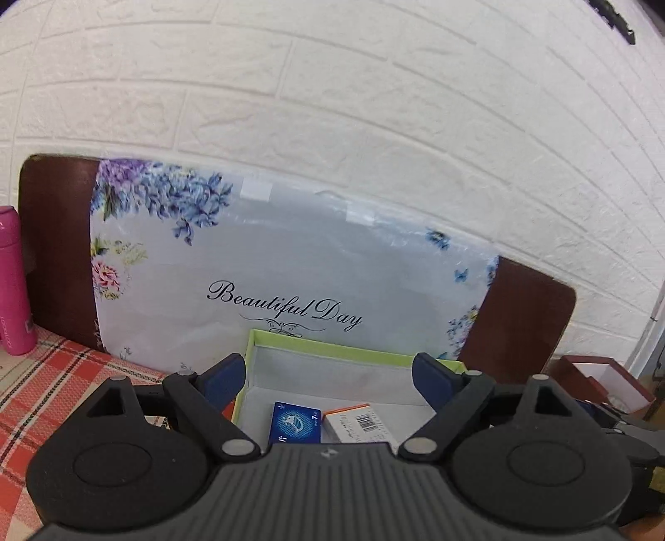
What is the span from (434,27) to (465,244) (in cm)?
26.1

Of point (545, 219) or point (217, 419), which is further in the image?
point (545, 219)

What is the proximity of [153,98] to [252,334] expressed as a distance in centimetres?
28.8

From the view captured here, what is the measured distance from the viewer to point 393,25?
0.798 feet

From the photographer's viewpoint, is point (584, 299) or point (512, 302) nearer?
point (512, 302)

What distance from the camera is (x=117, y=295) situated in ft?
1.005

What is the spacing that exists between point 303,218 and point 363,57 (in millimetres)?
186

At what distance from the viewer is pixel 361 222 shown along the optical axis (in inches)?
12.12

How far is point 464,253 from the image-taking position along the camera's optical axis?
0.332m

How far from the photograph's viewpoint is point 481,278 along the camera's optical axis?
34.6 cm

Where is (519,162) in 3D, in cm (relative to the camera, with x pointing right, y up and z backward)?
(24.2, 15.1, -31.6)

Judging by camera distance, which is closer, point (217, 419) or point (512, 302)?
point (217, 419)

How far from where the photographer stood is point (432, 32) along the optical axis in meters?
0.248

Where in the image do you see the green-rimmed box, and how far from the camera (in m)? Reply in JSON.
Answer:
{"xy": [352, 354], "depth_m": 0.359}

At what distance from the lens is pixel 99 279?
11.64 inches

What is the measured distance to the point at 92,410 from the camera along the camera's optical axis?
66 millimetres

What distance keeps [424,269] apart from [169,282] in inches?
11.13

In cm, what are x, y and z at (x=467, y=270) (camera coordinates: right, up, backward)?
(16.5, 1.4, -34.0)
